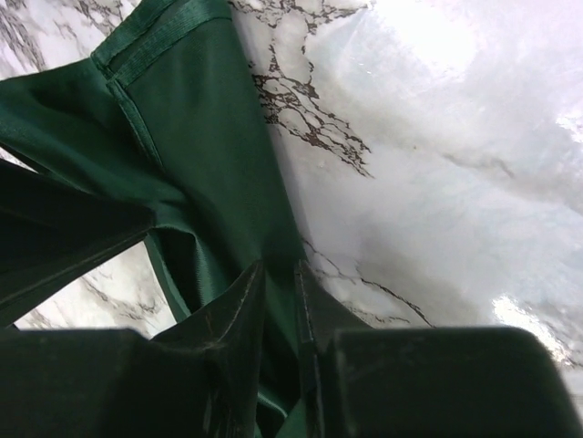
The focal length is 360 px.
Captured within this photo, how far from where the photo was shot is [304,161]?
0.15m

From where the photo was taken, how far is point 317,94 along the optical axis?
0.14 meters

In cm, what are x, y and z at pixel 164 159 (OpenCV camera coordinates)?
(-6.4, -3.0, 17.7)

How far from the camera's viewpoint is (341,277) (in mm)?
160

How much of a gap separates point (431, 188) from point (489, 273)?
3.7 cm

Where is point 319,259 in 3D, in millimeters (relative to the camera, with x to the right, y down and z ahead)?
(11, 18, 163)

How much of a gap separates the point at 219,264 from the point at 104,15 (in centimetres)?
13.8

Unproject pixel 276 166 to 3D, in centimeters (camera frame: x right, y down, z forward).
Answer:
(-0.7, -2.3, 15.2)

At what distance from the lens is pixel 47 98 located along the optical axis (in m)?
0.16

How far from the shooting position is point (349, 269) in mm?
157

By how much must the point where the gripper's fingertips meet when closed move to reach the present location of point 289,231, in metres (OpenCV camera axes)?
(0.004, -0.015, 0.010)

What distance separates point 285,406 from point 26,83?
0.19m

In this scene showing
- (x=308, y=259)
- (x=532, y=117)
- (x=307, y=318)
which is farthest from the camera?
(x=308, y=259)

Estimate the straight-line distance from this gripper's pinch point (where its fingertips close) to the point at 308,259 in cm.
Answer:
2.1

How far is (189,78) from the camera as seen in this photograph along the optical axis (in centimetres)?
15.6

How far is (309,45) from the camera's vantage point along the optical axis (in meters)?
0.13

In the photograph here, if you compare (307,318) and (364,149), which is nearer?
(307,318)

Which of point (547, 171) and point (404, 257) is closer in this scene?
point (547, 171)

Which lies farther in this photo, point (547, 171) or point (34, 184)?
point (34, 184)

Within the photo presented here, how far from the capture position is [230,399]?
73 millimetres

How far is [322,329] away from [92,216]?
0.12 meters

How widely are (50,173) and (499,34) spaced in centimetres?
18.9

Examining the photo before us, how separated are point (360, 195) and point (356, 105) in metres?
0.04

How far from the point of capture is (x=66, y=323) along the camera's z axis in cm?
31.3

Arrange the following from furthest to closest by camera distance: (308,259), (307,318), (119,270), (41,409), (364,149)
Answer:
(119,270) → (308,259) → (364,149) → (307,318) → (41,409)

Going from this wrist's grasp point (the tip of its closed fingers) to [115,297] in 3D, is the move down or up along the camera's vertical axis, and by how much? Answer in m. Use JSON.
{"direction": "down", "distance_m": 0.036}

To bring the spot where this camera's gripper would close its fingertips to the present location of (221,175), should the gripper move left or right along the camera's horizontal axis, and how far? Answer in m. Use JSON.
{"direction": "left", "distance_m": 0.027}
